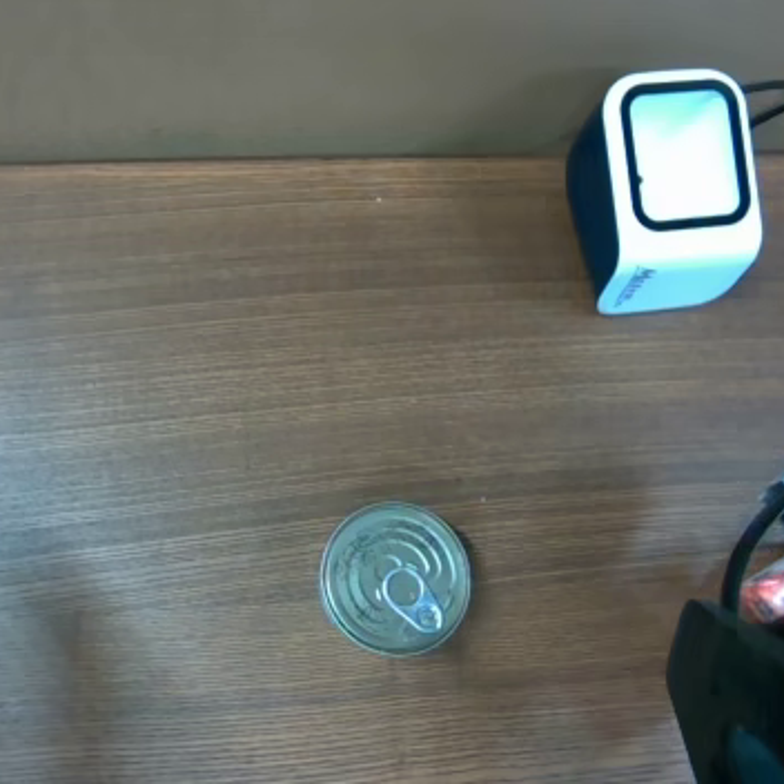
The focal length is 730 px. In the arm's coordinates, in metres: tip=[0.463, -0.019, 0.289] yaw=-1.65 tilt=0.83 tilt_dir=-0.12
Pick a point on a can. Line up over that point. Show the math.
Can: at (395, 582)
Going straight down, the gripper lands at: (281, 661)
Offset right in the image ~ 0.055 m
Offset up in the image ~ 0.037 m
Image right, in the arm's axes = (cos(yaw), sin(yaw)) = (cos(-1.65), sin(-1.65)) = (-0.079, -0.997)
Image up, in the arm's axes = (-sin(yaw), cos(yaw)) = (0.997, -0.079)
Move = offset right * image right + offset up * image up = 0.055 * (-0.079, -0.997) + 0.037 * (0.997, -0.079) = (0.033, -0.058) m
Target = tip + move = (0.463, -0.019) + (0.033, -0.058) = (0.496, -0.077) m
Distance to move = sqrt(0.033**2 + (-0.058)**2) = 0.067 m
Lined up before the move (within 0.02 m)? 0.067 >= 0.02, so no
